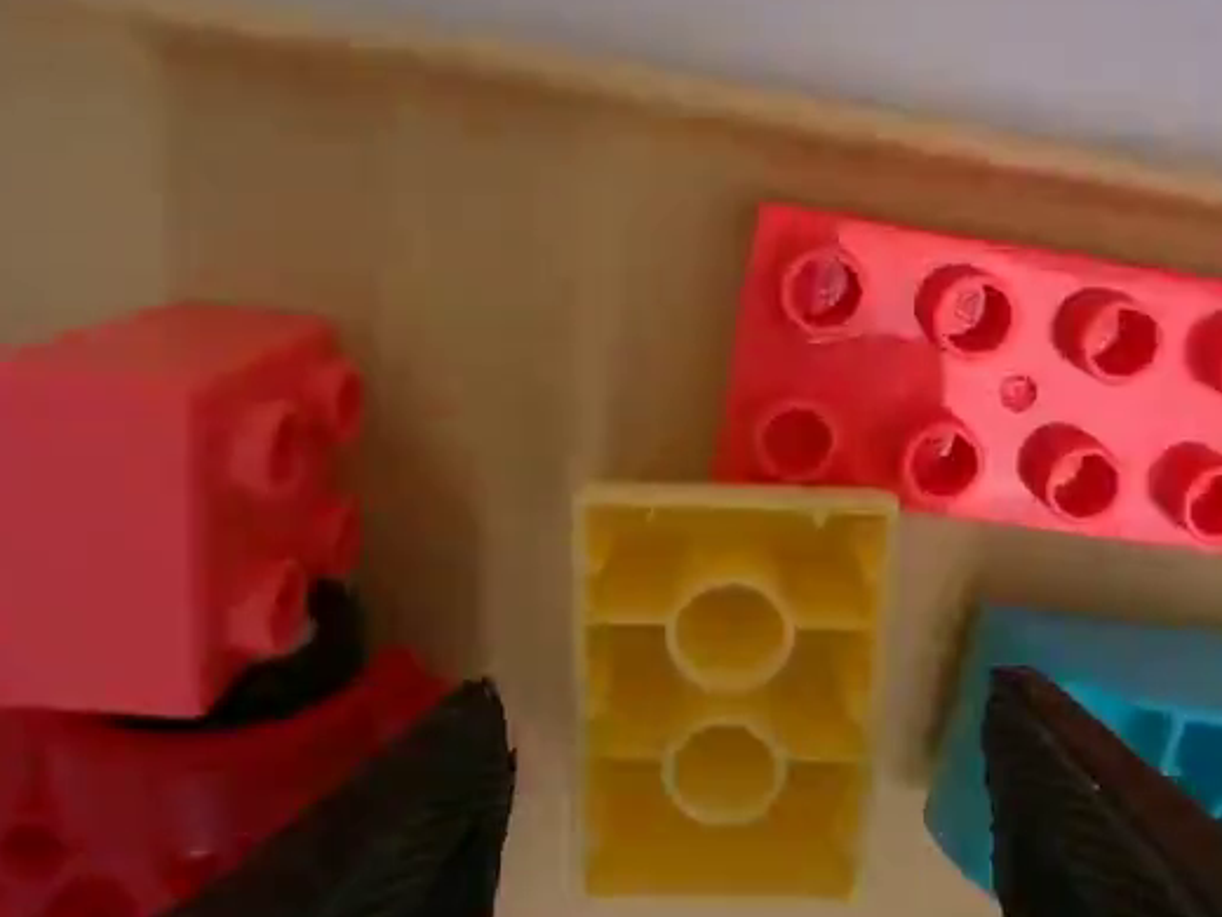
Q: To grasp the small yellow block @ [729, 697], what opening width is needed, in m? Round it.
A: 0.03 m
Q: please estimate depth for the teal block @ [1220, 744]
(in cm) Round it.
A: 10 cm
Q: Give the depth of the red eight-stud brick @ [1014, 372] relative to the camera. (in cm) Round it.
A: 10 cm
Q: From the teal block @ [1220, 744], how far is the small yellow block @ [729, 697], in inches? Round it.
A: 2 in
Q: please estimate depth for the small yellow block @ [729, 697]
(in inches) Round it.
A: 4 in
